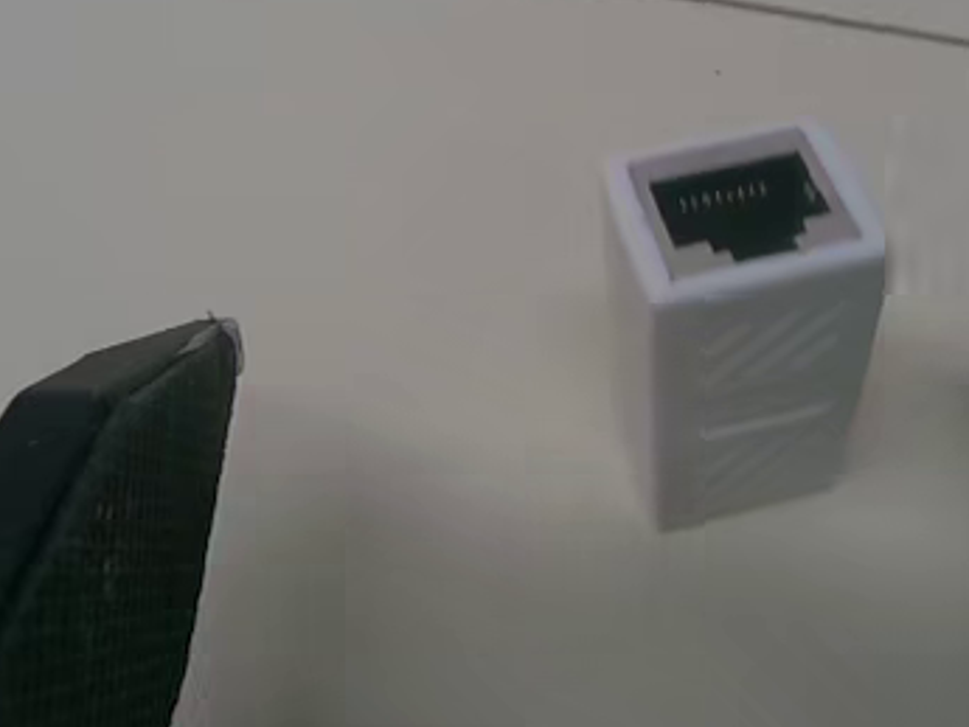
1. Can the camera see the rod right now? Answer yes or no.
no
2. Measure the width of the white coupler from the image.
21 mm
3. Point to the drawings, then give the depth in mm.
I can't tell, because I don't see any drawings.
